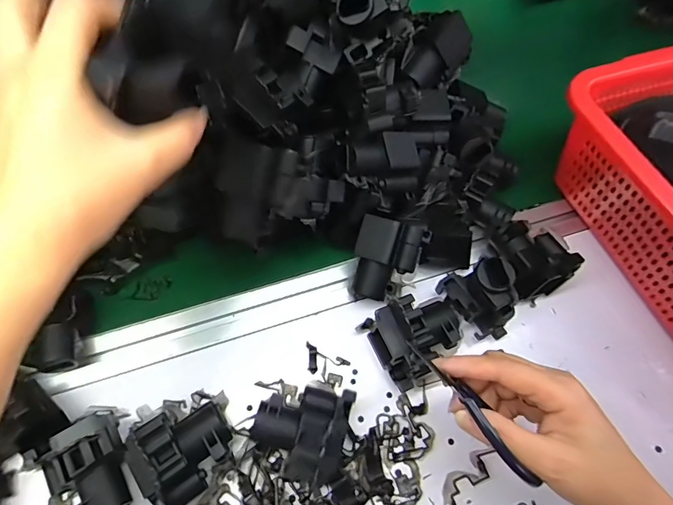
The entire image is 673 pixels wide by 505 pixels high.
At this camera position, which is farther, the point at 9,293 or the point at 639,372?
the point at 639,372

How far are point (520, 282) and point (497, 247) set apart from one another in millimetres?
45

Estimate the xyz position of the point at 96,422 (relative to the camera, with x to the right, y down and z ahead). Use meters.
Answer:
(-0.177, 0.125, 0.295)

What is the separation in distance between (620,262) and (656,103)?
15.1 cm

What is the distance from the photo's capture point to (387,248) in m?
0.36

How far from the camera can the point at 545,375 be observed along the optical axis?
257 millimetres

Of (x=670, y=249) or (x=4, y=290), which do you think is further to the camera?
(x=670, y=249)

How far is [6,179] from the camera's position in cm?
15.3

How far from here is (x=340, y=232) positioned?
1.329 ft

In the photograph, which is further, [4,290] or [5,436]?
[5,436]

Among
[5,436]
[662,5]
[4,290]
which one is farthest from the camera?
[662,5]

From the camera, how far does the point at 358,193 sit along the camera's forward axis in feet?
1.19

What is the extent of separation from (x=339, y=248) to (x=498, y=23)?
0.52 meters

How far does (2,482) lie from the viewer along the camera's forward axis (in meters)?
0.30

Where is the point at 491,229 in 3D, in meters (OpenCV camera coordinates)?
(0.153, -0.023, 0.424)

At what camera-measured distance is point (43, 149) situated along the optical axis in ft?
0.50

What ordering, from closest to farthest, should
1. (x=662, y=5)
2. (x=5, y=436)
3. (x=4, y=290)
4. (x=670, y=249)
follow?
1. (x=4, y=290)
2. (x=5, y=436)
3. (x=670, y=249)
4. (x=662, y=5)

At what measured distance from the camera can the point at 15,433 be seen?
28.1 cm

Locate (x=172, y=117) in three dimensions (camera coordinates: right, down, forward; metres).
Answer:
(-0.080, -0.066, 0.199)

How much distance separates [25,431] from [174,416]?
10.2cm

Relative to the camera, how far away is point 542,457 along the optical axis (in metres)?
0.25

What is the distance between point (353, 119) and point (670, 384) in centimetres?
36.6

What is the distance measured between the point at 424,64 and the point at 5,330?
38.2cm
